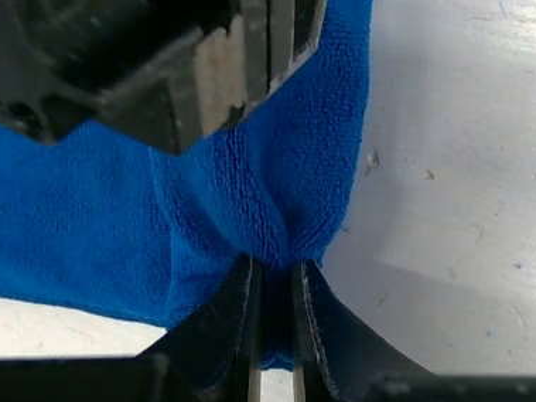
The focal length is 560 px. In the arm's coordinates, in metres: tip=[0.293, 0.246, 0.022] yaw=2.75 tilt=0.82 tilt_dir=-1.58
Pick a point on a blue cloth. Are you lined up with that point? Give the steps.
Blue cloth: pixel (103, 225)
Where the gripper would land if it went straight down: (292, 258)
Gap right in the picture ≈ -0.064 m
Gap up in the picture ≈ 0.006 m
Picture right, in the arm's axes = (cos(yaw), sin(yaw)) = (cos(2.75), sin(2.75)) = (-0.924, 0.382)
Picture up, in the arm's axes = (-sin(yaw), cos(yaw)) = (-0.382, -0.924)
Move = gap right · picture right + gap up · picture up = -0.064 · (-0.924, 0.382) + 0.006 · (-0.382, -0.924) = (0.057, -0.030) m
Goal = tip + move = (0.293, 0.246) + (0.057, -0.030) = (0.350, 0.216) m
Length of the move = √(0.057² + (-0.030)²) = 0.064 m
Lined up (within 0.02 m)? 0.064 ≥ 0.02, so no
